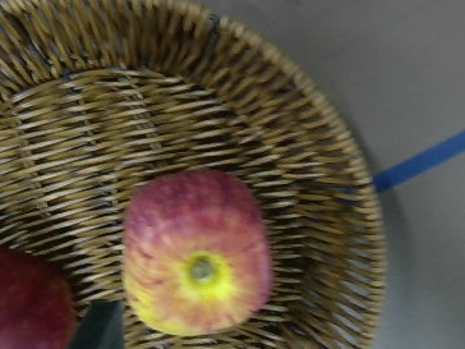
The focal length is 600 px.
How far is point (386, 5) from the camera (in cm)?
30.1
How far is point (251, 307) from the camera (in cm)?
27.8
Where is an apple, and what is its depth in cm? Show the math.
Location: (197, 267)
Opposite edges: (185, 171), (205, 332)
Span in pixels = √((205 - 185)² + (332 - 171)²) = 162 px
Physical span ≈ 7.5 cm
Distance from the camera = focal length × physical span / span in pixels = 600 × 7.5 / 162 = 27.8 cm
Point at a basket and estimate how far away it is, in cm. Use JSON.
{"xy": [15, 133], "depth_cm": 30.1}
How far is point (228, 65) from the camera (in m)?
0.283
